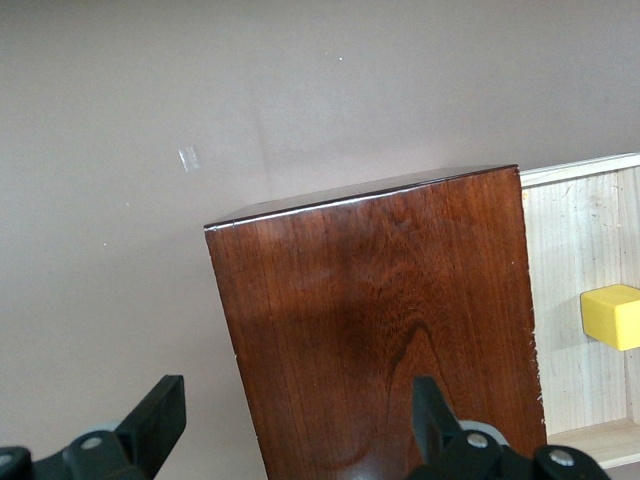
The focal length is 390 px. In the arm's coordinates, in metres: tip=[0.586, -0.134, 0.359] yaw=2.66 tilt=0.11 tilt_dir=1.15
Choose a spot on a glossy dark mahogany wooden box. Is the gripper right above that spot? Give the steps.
Glossy dark mahogany wooden box: at (361, 289)
Spot straight below the gripper: (309, 282)
Gap right in the picture ≈ 0.042 m
Gap up in the picture ≈ -0.007 m
Picture right, in the arm's axes = (cos(yaw), sin(yaw)) = (cos(2.66), sin(2.66)) = (-0.886, 0.463)
Picture up, in the arm's axes = (-sin(yaw), cos(yaw)) = (-0.463, -0.886)
Move = gap right × picture right + gap up × picture up = 0.042 × (-0.886, 0.463) + (-0.007) × (-0.463, -0.886) = (-0.034, 0.026) m
Target = tip + move = (0.586, -0.134) + (-0.034, 0.026) = (0.552, -0.108) m
Length of the move = √((-0.034)² + 0.026²) = 0.043 m
Lined up (within 0.02 m)? 0.043 ≥ 0.02, so no
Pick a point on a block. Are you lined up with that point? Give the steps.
Block: at (610, 307)
Spot straight below the gripper: (309, 282)
Gap right in the picture ≈ 0.303 m
Gap up in the picture ≈ -0.055 m
Picture right, in the arm's axes = (cos(yaw), sin(yaw)) = (cos(2.66), sin(2.66)) = (-0.886, 0.463)
Picture up, in the arm's axes = (-sin(yaw), cos(yaw)) = (-0.463, -0.886)
Move = gap right × picture right + gap up × picture up = 0.303 × (-0.886, 0.463) + (-0.055) × (-0.463, -0.886) = (-0.243, 0.189) m
Target = tip + move = (0.586, -0.134) + (-0.243, 0.189) = (0.343, 0.055) m
Length of the move = √((-0.243)² + 0.189²) = 0.308 m
Lined up (within 0.02 m)? 0.308 ≥ 0.02, so no
